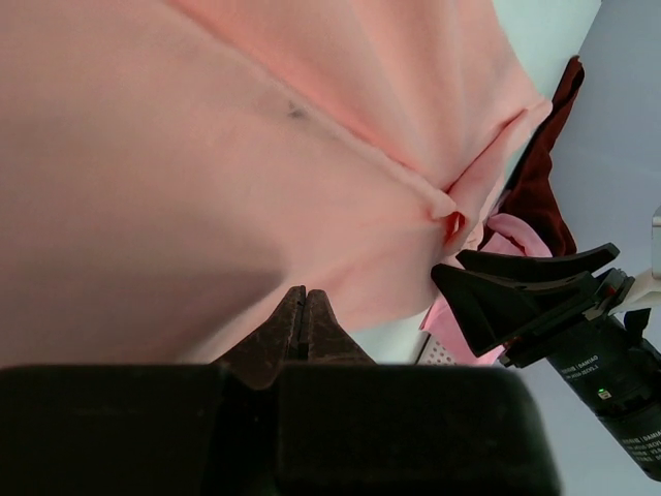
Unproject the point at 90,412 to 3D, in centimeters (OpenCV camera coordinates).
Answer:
(-1.9, 1.3, 3.2)

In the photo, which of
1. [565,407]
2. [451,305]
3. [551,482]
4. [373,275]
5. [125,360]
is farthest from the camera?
[565,407]

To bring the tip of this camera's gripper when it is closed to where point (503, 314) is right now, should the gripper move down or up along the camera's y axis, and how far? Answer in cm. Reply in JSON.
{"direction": "down", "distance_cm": 3.0}

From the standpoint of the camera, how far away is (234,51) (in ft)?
0.303

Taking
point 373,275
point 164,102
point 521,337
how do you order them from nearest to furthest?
point 164,102 < point 373,275 < point 521,337

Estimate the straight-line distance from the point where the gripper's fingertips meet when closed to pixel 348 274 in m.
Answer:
0.067

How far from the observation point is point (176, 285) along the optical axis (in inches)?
4.57

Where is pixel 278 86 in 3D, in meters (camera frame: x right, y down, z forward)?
(-0.012, -0.044, 0.108)

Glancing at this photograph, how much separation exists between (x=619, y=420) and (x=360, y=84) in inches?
11.34

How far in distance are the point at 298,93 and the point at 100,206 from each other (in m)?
0.063

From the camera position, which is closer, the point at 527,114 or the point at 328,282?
the point at 328,282

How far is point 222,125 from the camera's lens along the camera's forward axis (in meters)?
0.103

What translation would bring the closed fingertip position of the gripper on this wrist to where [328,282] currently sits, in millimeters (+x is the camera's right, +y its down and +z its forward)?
(8, -2, 49)

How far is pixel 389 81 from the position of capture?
6.22 inches

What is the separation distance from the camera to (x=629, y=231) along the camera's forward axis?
1.998 feet

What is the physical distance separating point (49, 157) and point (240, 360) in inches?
2.10

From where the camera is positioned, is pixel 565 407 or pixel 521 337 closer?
pixel 521 337

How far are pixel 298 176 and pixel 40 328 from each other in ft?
0.283

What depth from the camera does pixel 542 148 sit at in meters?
0.593

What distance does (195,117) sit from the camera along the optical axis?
95mm

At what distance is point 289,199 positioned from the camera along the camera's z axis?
142mm

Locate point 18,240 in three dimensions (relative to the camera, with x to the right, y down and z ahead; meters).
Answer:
(-0.061, -0.002, 0.080)

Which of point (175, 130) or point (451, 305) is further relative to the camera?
point (451, 305)

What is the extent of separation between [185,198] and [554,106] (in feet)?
1.991

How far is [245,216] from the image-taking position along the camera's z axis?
126 millimetres

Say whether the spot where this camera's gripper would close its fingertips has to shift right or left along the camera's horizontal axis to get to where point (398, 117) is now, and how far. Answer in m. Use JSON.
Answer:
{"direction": "right", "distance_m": 0.036}

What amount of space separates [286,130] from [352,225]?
7.7 cm
